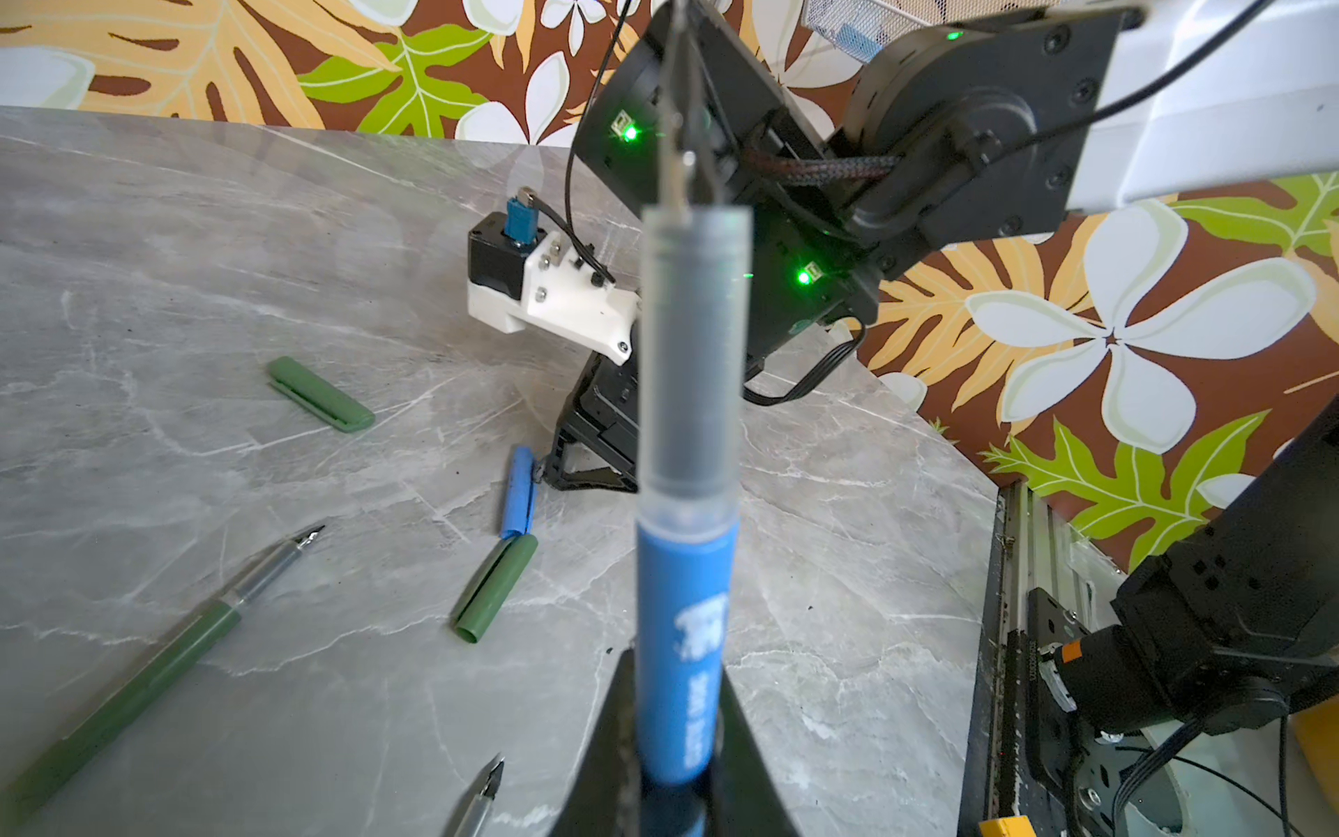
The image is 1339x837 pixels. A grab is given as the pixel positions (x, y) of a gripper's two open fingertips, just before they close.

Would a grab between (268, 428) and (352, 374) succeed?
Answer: Yes

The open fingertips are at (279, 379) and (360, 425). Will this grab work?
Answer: No

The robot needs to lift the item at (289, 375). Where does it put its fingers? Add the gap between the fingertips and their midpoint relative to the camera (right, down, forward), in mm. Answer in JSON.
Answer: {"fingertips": [[288, 424], [346, 384]], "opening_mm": 39, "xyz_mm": [-197, -5, 266]}

